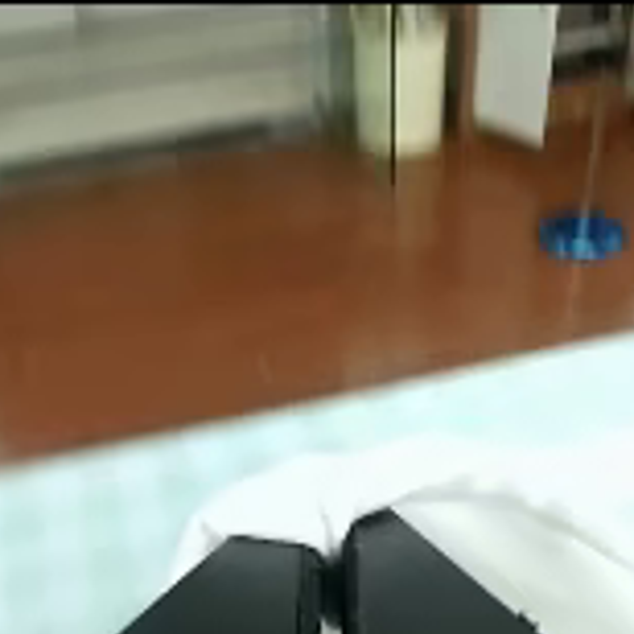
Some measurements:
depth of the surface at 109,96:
6 ft.
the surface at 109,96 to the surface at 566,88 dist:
3 ft.
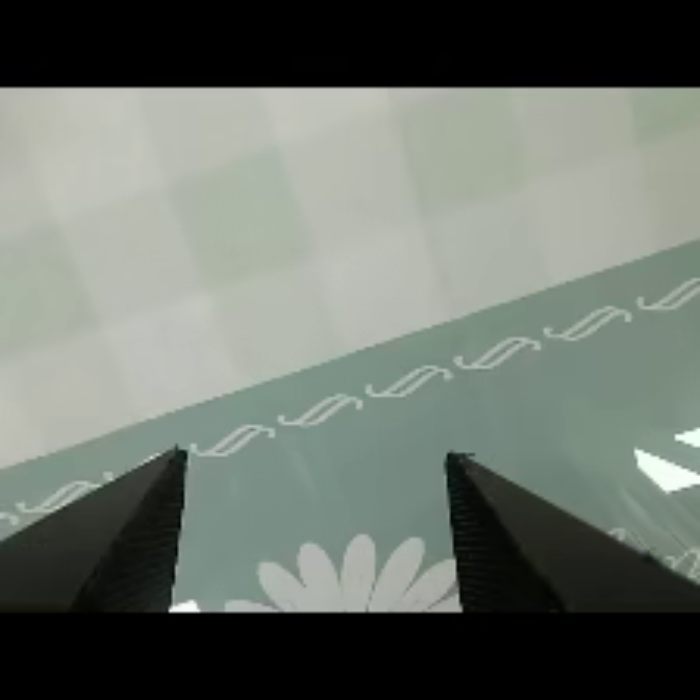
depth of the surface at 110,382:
1 ft.
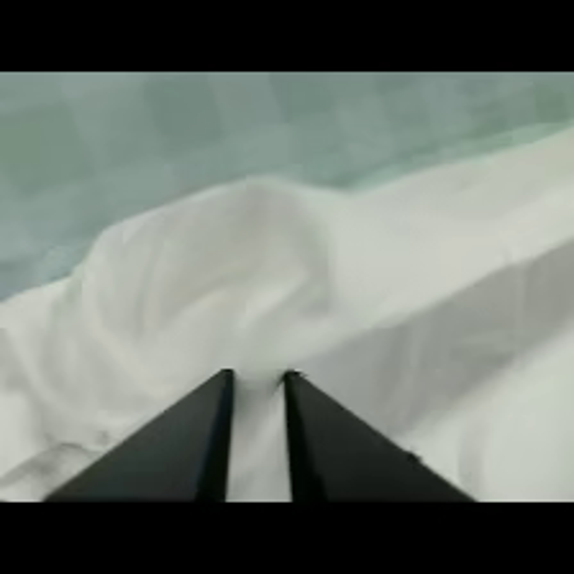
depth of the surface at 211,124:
1 ft.
